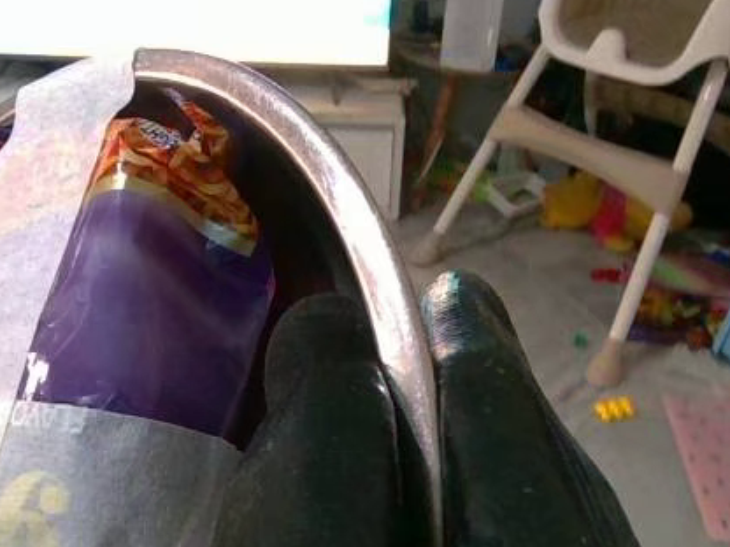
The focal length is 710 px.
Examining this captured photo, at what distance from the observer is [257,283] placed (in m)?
0.117

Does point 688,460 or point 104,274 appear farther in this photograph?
point 688,460

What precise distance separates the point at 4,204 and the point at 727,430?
1.284 meters

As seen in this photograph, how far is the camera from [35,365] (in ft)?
0.317

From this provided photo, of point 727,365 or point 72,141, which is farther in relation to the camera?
point 727,365

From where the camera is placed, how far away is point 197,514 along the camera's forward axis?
96mm

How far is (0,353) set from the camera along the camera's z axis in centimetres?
10.0

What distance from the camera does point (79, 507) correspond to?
88 millimetres

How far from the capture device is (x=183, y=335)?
0.104 metres

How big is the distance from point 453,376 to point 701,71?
1410 mm

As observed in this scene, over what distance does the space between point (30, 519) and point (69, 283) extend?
3.3 cm

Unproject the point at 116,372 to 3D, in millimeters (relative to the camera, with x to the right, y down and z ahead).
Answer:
(-34, 13, 95)

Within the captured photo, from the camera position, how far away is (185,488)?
0.316ft

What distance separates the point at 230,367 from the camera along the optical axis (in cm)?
10.8

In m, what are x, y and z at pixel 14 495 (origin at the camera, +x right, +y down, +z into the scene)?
(-0.045, 0.028, 0.089)

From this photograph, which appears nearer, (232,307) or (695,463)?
(232,307)

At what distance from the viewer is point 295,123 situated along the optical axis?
0.363 feet

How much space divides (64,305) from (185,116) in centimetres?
3.9

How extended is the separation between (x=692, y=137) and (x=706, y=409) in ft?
1.521

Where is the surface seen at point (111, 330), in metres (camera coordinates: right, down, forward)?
(-0.035, 0.008, 0.097)

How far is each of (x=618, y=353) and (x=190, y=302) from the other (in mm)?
1271
